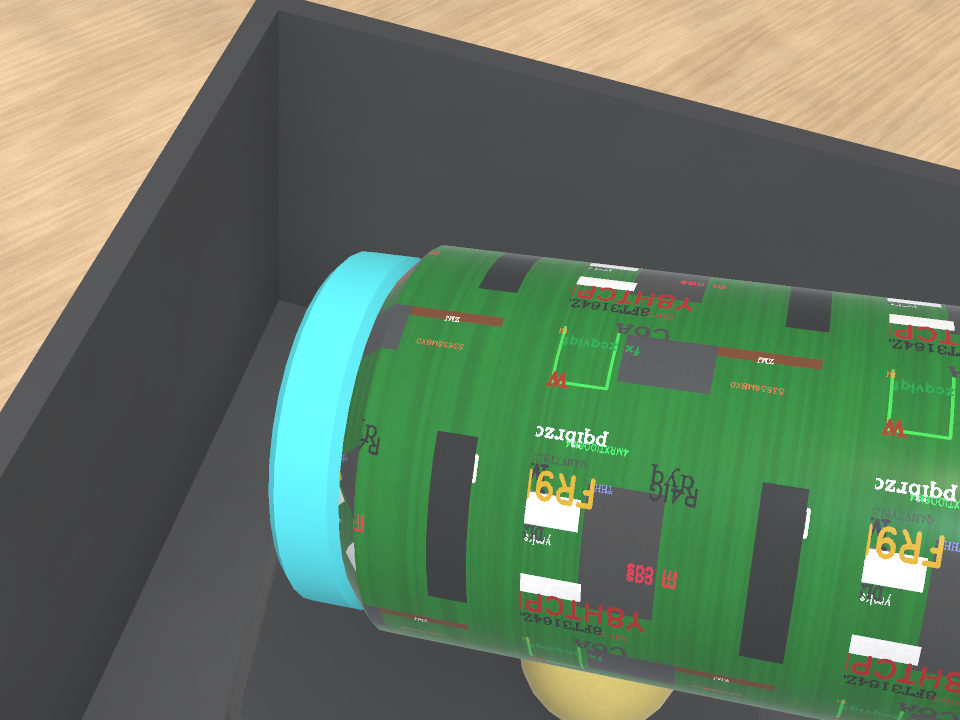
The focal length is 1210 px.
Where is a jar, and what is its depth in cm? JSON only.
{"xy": [633, 475], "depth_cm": 21.3}
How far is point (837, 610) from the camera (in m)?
0.206
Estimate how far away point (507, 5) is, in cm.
53.2
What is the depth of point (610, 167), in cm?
33.1
